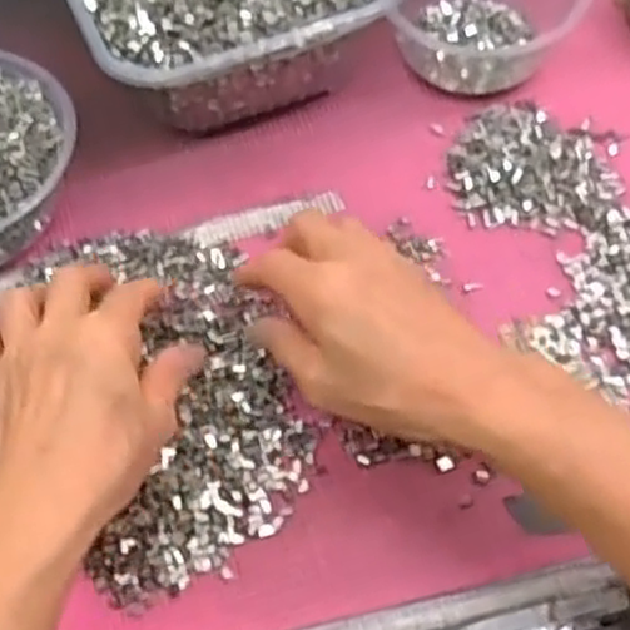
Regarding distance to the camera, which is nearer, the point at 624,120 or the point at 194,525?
the point at 194,525

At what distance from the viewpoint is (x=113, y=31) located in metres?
0.478

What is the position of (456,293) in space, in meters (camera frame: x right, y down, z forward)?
(0.072, -0.011, 0.482)

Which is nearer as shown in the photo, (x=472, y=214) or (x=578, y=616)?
(x=578, y=616)

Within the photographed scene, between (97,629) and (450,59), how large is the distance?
1.200ft

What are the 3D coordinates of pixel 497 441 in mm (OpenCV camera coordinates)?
(68, 47, 350)

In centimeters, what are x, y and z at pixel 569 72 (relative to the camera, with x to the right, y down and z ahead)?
(14.8, -14.2, 55.1)

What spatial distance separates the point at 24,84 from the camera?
48.4cm

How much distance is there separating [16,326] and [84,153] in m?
0.164

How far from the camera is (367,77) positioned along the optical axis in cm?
55.2

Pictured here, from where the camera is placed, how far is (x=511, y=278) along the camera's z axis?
485mm

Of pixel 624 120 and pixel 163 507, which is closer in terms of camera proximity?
pixel 163 507

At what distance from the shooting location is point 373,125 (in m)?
0.539

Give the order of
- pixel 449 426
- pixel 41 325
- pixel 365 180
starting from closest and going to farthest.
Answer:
pixel 449 426
pixel 41 325
pixel 365 180

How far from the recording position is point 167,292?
1.567 ft

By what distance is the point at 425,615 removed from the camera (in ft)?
1.316

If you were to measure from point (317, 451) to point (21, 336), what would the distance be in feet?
0.477

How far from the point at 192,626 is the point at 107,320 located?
138 millimetres

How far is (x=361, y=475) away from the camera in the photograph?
431 millimetres

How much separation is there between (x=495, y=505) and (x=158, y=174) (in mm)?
262

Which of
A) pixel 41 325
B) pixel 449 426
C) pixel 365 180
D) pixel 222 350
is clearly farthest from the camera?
pixel 365 180

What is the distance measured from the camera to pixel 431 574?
0.411m

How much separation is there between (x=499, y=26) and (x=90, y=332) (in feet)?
1.066
